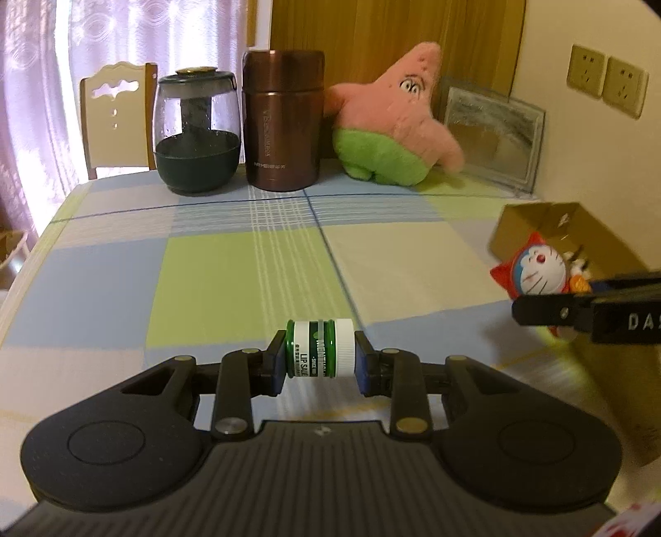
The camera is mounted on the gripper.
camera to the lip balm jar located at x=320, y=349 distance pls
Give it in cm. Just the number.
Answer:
13.3
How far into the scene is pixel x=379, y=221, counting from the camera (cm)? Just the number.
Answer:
37.3
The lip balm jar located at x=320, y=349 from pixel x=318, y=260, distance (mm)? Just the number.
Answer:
181
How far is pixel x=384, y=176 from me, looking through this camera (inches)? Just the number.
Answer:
17.3
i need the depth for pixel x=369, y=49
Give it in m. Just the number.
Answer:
0.403
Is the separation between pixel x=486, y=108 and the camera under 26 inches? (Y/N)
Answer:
Y
